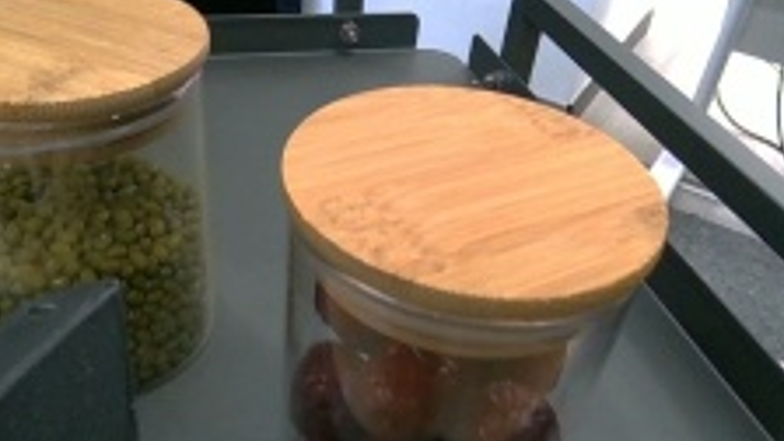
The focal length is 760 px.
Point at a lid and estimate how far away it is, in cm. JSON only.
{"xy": [470, 201], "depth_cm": 12.6}
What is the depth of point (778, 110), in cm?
194.6
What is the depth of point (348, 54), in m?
0.373
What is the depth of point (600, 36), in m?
0.281
